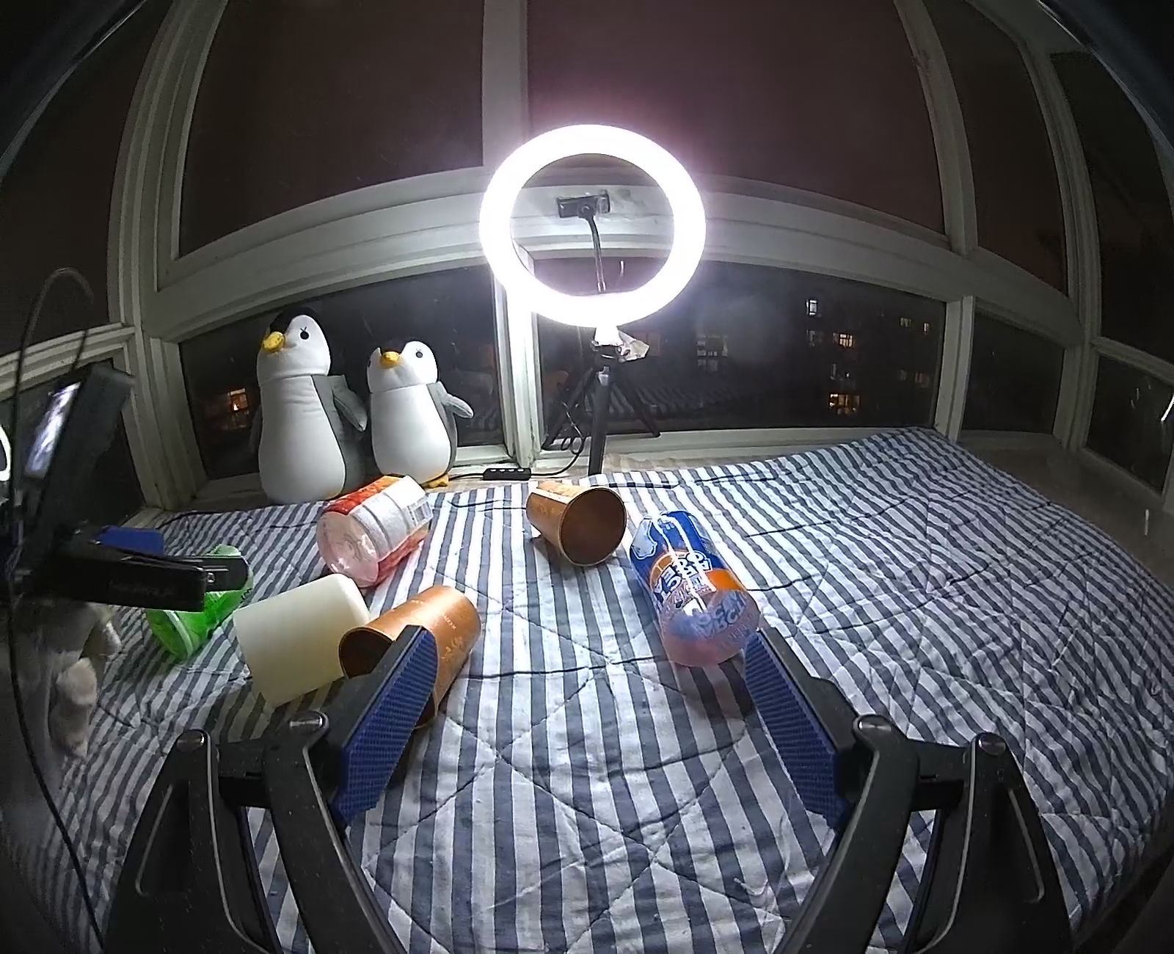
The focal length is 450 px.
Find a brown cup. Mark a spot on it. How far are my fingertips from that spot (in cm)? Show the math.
Where the fingertips would meet: pixel (593, 633), depth ≈ 12.9 cm
Brown cup: pixel (585, 521), depth ≈ 41.9 cm
Forward = object depth - fingertip depth = 41.9 - 12.9 = 29.0 cm
Right of the fingertips ≈ -0.5 cm
Down from the fingertips ≈ -2.5 cm
Distance = √(forward² + right² + down²) = √(29.0² + (-0.5)² + (-2.5)²) = 29.1 cm
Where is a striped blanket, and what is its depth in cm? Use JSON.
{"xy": [588, 796], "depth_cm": 20.8}
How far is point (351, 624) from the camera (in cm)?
26.8
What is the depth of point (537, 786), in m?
0.215
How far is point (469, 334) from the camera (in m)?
0.652
